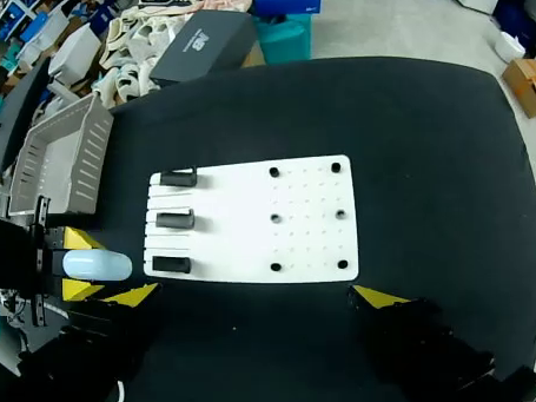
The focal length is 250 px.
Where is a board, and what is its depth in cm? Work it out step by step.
Location: (297, 208)
Endpoints: (246, 163), (252, 283)
Span in pixels = sqrt((252 - 246)^2 + (283 - 163)^2) = 120 px
True span: about 15.9 cm
Distance from the camera = focal length * true span / span in pixels = 250 * 15.9 / 120 = 33.1 cm
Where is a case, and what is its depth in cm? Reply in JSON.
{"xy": [100, 265], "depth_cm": 14.3}
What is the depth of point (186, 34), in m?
0.65
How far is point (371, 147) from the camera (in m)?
0.31
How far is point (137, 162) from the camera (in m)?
0.40
